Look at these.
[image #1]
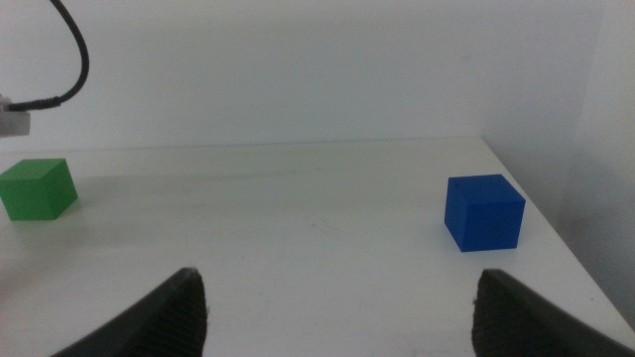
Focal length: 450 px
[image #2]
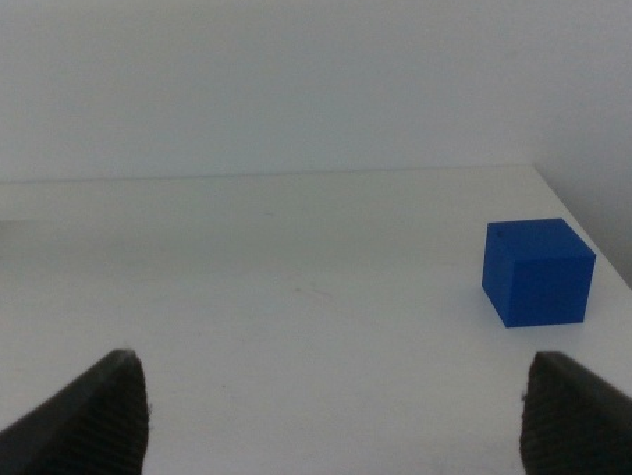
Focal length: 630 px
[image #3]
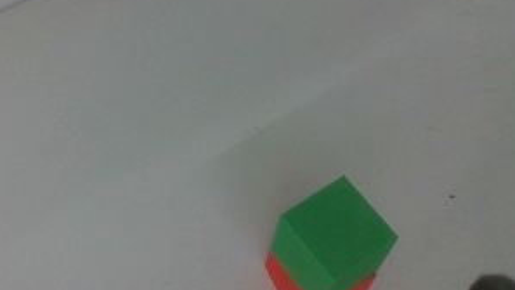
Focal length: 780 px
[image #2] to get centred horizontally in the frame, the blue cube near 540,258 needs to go left.
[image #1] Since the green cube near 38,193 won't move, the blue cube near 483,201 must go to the left in the image to meet it.
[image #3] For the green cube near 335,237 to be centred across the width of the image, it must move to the left.
